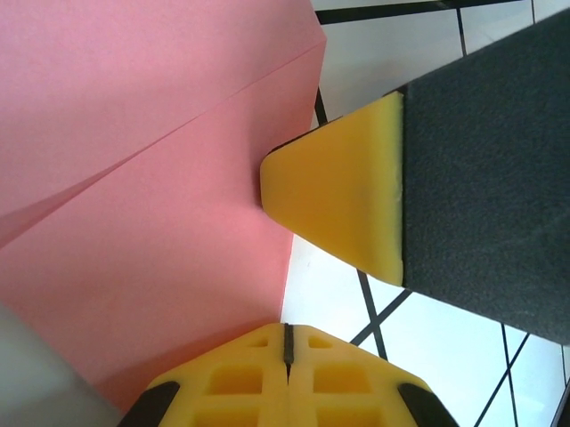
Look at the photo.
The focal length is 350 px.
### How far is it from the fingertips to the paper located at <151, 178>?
The paper located at <151, 178> is 5.5 centimeters away.

